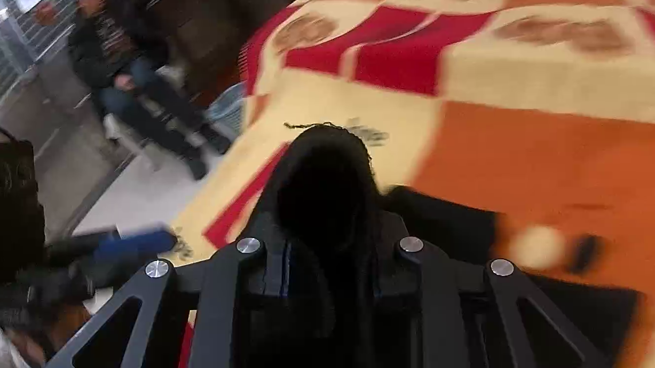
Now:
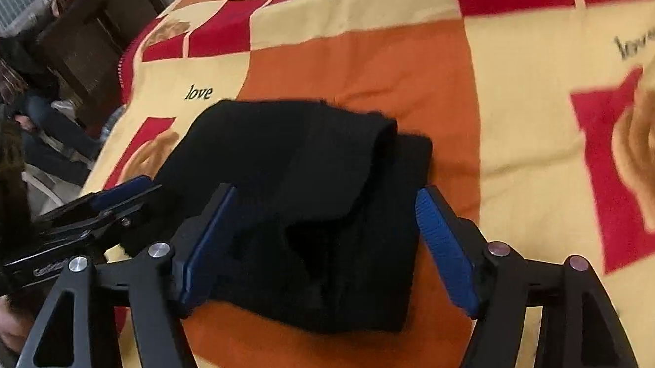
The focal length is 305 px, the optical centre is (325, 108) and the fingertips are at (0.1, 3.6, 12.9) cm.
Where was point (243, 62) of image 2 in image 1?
[429, 111]
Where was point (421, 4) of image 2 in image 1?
out of view
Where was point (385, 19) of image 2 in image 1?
[615, 108]
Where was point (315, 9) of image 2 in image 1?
[537, 71]
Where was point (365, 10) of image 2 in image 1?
[594, 91]
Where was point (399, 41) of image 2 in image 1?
[627, 141]
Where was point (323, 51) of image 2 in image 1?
[541, 130]
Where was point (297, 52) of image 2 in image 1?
[509, 121]
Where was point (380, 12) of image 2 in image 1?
[610, 98]
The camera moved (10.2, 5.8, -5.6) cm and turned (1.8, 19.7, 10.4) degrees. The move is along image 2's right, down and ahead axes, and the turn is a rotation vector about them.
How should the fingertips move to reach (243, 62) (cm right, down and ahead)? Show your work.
Match in image 1: (429, 111)
Lens distortion: too large to triangulate
Depth by eye ≈ 35.9 cm
Right of the camera ≈ -10.0 cm
Down from the camera ≈ -5.5 cm
From the fingertips = (right, down, depth) - fingertips = (-10.0, -5.5, 35.9) - (0.1, 3.6, 12.9) = (-10.1, -9.1, 23.0) cm
Would closing now pinch that exact spot? no
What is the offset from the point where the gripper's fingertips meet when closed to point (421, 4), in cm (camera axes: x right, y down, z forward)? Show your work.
Match in image 1: out of view, so can't triangulate
Depth by eye ≈ 27.6 cm
Right of the camera ≈ 9.4 cm
Down from the camera ≈ -10.1 cm
From the fingertips = (right, down, depth) - fingertips = (9.4, -10.1, 27.6) - (0.1, 3.6, 12.9) = (9.3, -13.7, 14.7) cm
Would closing now pinch that exact spot? no
